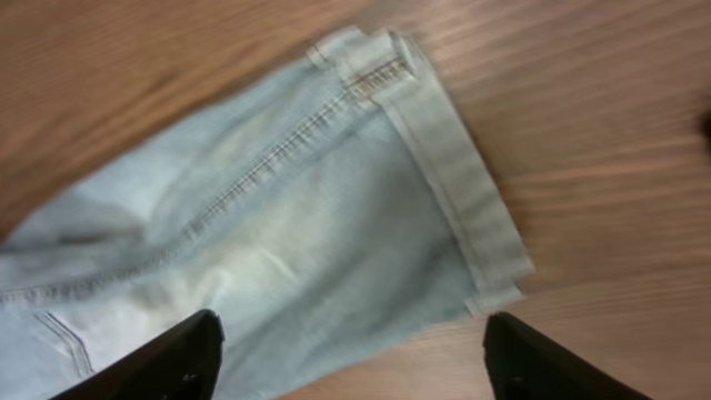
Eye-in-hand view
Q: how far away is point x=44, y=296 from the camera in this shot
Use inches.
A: Point x=44, y=296 sits about 12.4 in away.
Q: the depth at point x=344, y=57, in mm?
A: 224 mm or so.
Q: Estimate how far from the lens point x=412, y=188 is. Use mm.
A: 235 mm from the camera.
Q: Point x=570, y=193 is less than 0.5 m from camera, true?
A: Yes.
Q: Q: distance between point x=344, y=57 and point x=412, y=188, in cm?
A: I'd say 9.3 cm.
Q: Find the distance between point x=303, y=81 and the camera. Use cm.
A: 23.4 cm from the camera.
